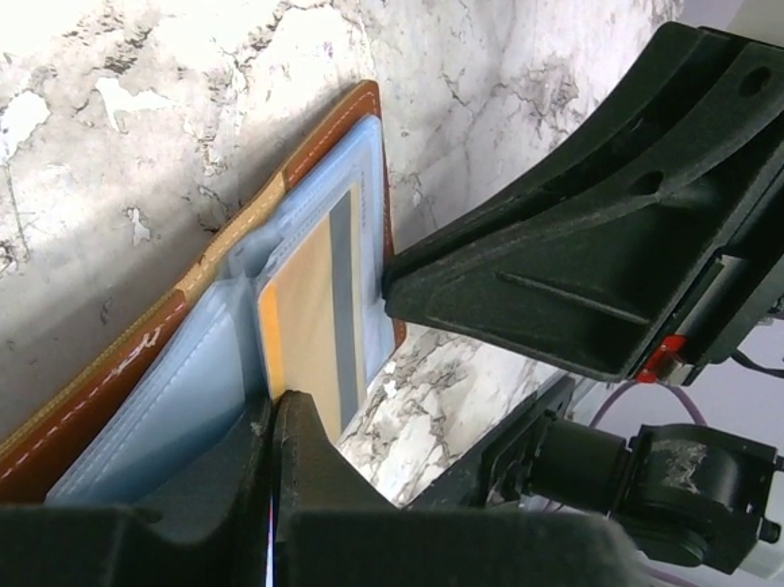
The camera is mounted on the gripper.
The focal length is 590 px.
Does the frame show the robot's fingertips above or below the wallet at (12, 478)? In the frame, the robot's fingertips are above the wallet at (12, 478).
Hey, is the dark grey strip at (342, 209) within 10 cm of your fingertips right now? Yes
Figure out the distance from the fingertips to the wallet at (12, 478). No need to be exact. Around 3 in, I'd say.
